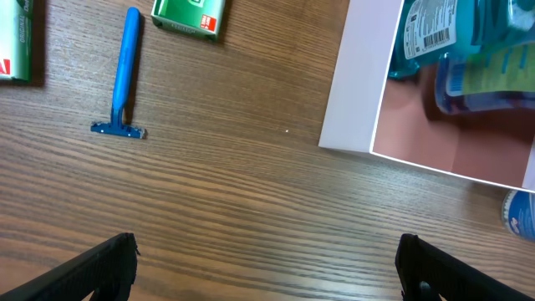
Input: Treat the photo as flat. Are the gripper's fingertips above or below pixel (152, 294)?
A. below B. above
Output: B. above
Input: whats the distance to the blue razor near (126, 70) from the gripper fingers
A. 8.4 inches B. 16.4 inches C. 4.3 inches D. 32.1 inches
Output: A. 8.4 inches
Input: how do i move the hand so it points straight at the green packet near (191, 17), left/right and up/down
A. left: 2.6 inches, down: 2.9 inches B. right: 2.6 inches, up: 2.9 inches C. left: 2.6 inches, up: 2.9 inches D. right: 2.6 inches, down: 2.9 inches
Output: C. left: 2.6 inches, up: 2.9 inches
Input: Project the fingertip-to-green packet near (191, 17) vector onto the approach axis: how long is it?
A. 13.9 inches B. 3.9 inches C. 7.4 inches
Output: C. 7.4 inches
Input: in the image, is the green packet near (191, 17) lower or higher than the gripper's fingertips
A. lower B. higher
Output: B. higher
